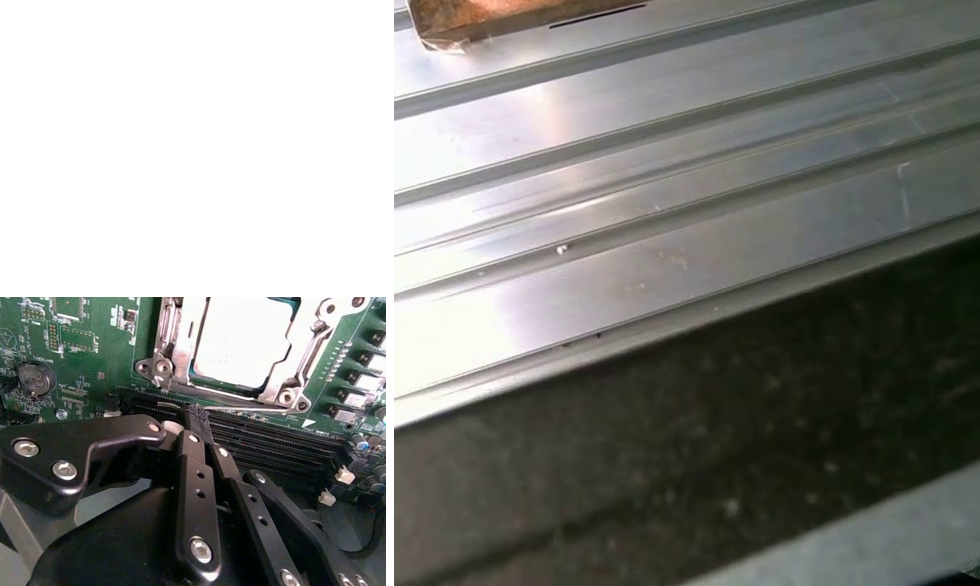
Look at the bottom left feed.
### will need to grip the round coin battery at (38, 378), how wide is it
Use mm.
24 mm

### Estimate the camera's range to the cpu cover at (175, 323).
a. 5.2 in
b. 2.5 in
a

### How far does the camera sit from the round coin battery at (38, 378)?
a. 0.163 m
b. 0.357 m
a

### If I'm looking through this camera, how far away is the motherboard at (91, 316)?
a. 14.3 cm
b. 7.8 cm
a

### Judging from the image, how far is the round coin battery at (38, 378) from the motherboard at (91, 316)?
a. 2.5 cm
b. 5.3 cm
b

